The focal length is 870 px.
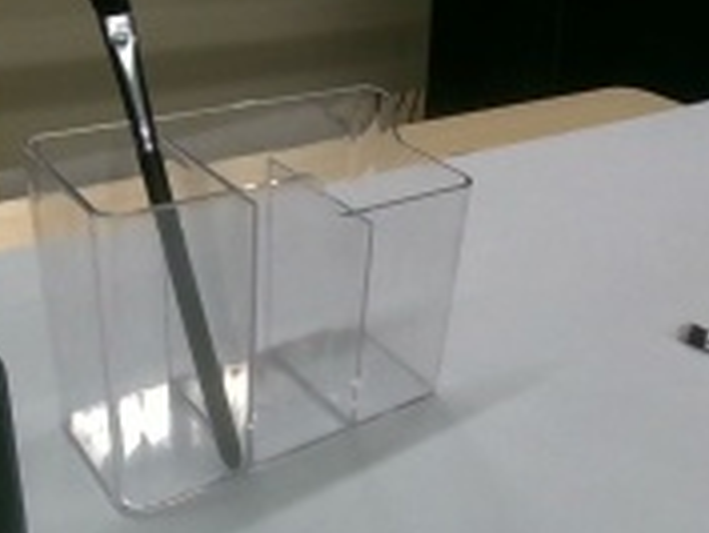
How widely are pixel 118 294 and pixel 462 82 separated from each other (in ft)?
4.610

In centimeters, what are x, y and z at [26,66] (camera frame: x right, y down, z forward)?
(-54.7, -33.1, 146.2)

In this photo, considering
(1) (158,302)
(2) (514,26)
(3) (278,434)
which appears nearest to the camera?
(1) (158,302)

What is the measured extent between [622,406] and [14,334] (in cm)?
23.7

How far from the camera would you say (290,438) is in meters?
0.282

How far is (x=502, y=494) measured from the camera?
279 millimetres

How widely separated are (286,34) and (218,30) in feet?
0.505

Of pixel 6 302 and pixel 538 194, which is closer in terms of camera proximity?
pixel 6 302

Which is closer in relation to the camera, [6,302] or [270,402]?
[270,402]

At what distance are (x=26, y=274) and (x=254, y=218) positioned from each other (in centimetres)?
18.6

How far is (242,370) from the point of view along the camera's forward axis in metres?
0.256

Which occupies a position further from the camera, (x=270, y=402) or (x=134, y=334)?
(x=270, y=402)

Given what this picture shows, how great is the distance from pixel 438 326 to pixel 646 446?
0.086m

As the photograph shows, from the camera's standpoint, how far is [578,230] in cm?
46.0

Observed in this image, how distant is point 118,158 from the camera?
0.262 meters

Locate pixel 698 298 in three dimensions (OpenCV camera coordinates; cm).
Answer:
(16.0, 1.5, 40.6)

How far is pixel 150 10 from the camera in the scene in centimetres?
155.4

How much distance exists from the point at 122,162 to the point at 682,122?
0.481 metres

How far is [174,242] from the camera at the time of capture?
222mm

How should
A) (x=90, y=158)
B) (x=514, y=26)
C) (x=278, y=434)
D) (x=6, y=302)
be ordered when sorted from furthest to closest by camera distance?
1. (x=514, y=26)
2. (x=6, y=302)
3. (x=278, y=434)
4. (x=90, y=158)

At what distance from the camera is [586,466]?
0.294 metres

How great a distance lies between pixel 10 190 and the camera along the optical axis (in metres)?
1.529

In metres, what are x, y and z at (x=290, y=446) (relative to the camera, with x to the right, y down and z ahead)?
(-0.021, 0.060, 0.284)
